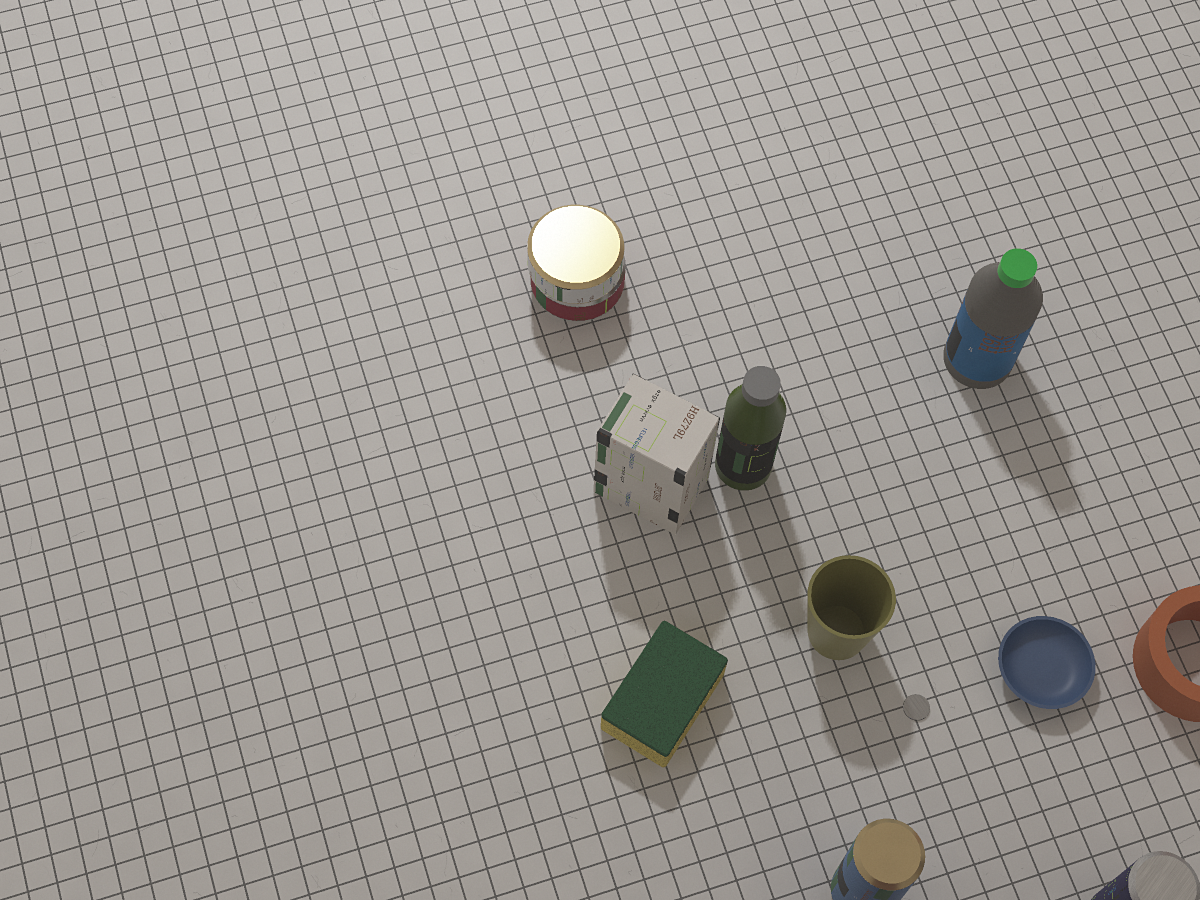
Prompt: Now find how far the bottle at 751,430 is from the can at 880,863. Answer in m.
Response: Around 0.36m

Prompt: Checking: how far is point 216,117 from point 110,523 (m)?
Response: Around 0.41m

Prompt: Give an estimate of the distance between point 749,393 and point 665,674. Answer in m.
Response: Around 0.24m

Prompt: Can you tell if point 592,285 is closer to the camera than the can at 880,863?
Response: No

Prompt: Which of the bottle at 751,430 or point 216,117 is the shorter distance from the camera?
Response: The bottle at 751,430

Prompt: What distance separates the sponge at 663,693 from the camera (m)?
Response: Around 1.60m

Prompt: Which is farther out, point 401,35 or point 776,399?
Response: Point 401,35

